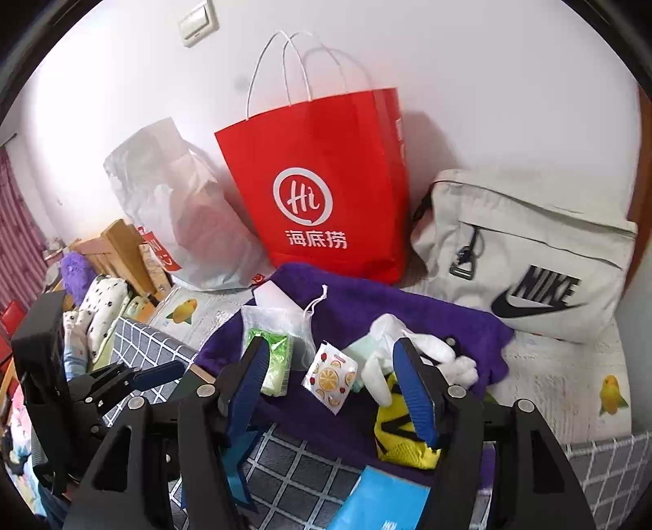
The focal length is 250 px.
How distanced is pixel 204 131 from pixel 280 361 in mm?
462

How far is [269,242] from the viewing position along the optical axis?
0.40 meters

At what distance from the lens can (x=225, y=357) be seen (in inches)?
12.23

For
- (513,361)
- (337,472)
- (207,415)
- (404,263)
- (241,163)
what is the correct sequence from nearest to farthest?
(207,415)
(337,472)
(513,361)
(241,163)
(404,263)

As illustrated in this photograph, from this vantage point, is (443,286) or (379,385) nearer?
(379,385)

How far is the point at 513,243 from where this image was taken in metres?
0.22

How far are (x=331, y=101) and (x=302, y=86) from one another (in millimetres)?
160

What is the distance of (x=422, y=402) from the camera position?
0.08 meters

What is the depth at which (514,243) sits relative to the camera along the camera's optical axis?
0.730 feet

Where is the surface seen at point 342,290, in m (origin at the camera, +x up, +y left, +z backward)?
(-0.019, -0.017, -0.361)

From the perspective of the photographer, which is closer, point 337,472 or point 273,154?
point 337,472

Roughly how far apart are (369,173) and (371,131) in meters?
0.05

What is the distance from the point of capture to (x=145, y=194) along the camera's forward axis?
292mm

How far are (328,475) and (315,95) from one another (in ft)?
1.64

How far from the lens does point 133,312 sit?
84.4cm

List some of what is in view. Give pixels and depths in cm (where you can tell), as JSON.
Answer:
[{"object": "fruit-print sachet", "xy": [330, 377], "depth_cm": 26.2}, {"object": "yellow-black sock", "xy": [399, 440], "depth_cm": 19.1}, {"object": "white plastic bag", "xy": [179, 212], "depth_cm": 32.1}, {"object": "beige Nike backpack", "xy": [525, 252], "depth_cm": 21.7}, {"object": "red paper bag", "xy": [321, 183], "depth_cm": 28.2}, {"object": "blue pack", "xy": [383, 501]}]

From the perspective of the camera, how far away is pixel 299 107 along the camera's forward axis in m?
0.22

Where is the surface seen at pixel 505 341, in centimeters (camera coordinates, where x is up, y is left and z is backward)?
(-7.7, -21.2, -24.6)
